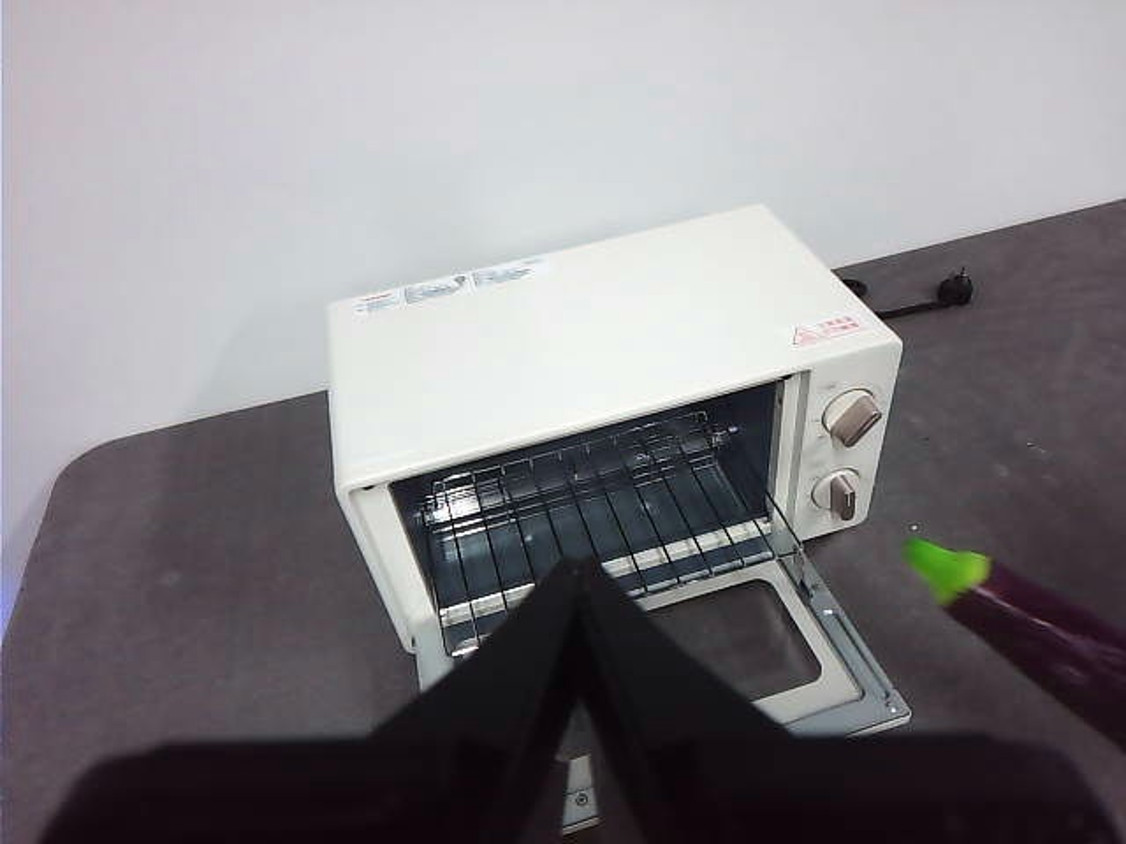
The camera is 20.5 inches above the table.
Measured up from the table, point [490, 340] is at 8.1 inches.
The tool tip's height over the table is 16.4 inches.
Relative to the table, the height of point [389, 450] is 8.2 inches.
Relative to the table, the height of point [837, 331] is 8.2 inches.
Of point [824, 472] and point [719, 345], point [824, 472] is lower.
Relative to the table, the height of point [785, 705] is 1.7 inches.
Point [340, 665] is 0.0 inches above the table.
